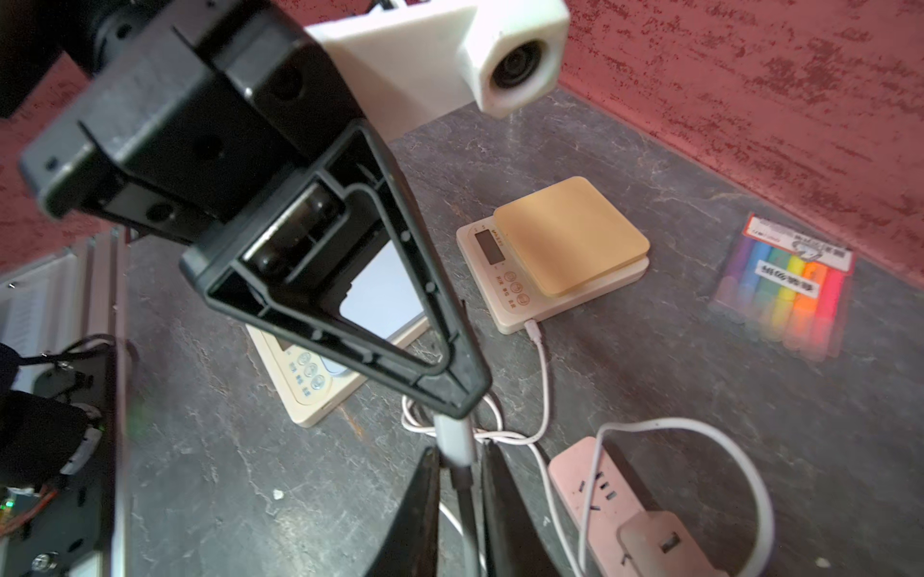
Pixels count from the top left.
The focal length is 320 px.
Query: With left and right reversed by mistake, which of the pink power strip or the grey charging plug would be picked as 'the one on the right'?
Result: The grey charging plug.
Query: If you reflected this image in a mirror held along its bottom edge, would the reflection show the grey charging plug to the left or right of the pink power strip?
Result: Left.
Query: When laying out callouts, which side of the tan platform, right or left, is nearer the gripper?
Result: Left.
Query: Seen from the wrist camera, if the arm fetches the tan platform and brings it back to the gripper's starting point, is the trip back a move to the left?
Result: Yes.
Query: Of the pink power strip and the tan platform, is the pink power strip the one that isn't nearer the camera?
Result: No.
